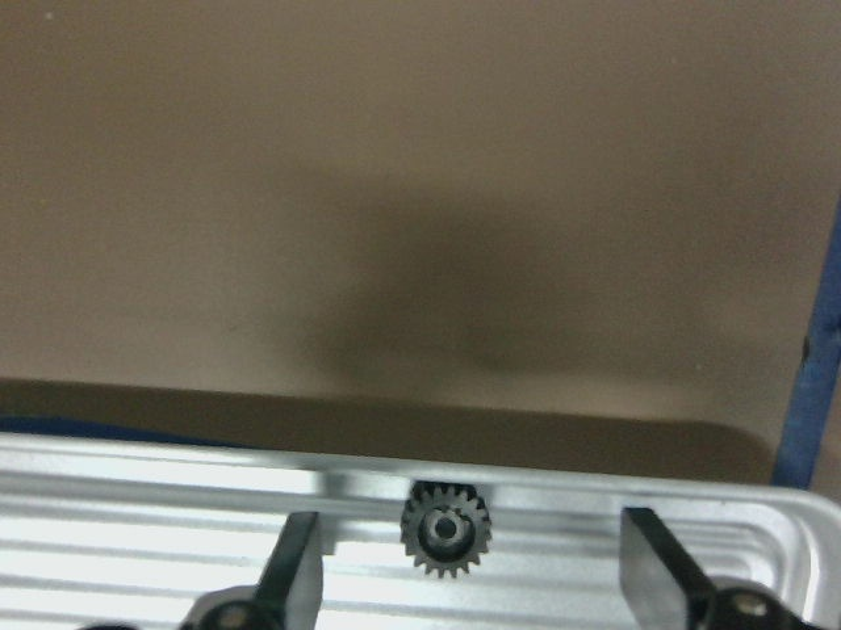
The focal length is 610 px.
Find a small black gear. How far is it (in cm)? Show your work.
Pixel: (444, 524)
Edges: (401, 529), (489, 529)
Apparent span = 489 - 401 = 88 px
Real span ~ 2.1 cm
Distance = focal length * real span / apparent span = 610 * 2.1 / 88 = 14.6 cm
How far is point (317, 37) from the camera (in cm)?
14.3
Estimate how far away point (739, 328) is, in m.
0.151
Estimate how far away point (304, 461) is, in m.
0.153
